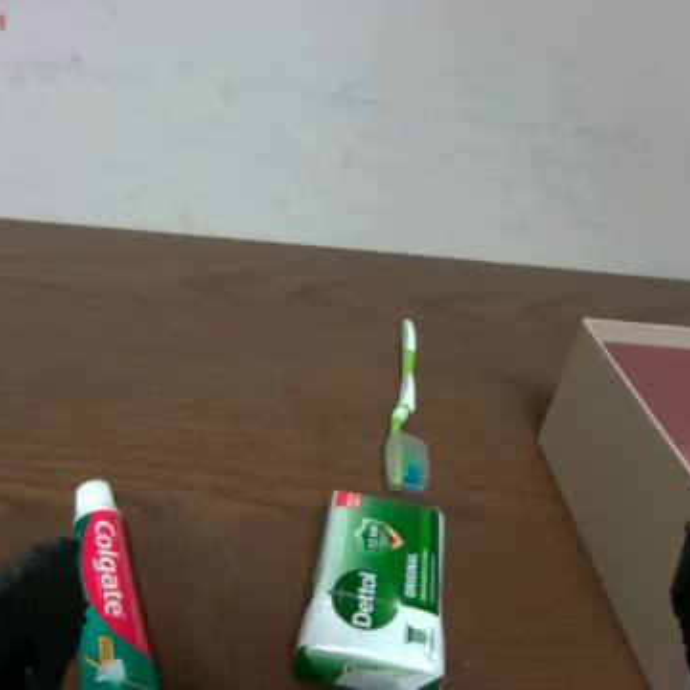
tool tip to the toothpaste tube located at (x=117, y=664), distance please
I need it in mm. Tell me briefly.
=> Approximately 181 mm.
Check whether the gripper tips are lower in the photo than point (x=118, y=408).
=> Yes.
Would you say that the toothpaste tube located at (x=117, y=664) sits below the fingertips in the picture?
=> Yes.
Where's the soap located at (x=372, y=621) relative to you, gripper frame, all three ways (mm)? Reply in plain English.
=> To get to the soap located at (x=372, y=621): 2 mm right, 132 mm down and 100 mm forward.
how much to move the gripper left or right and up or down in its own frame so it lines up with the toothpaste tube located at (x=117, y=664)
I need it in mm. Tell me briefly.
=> It's 92 mm left and 133 mm down.
